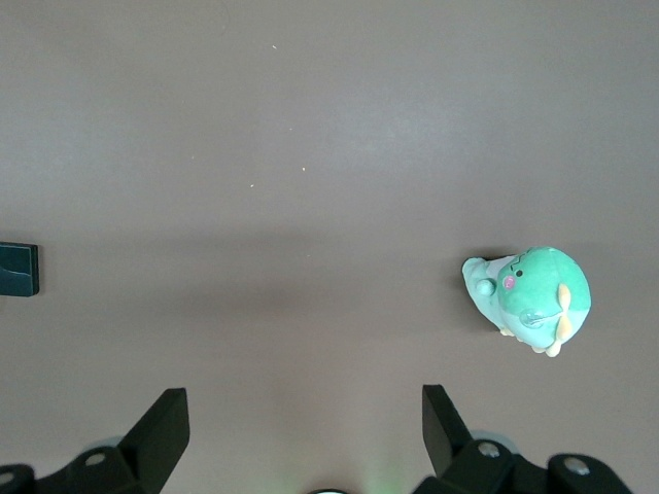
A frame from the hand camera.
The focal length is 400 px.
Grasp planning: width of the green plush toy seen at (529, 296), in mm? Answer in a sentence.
The real width of the green plush toy seen at (529, 296) is roughly 140 mm.

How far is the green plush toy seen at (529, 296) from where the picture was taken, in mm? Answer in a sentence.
The green plush toy seen at (529, 296) is at a depth of 462 mm.

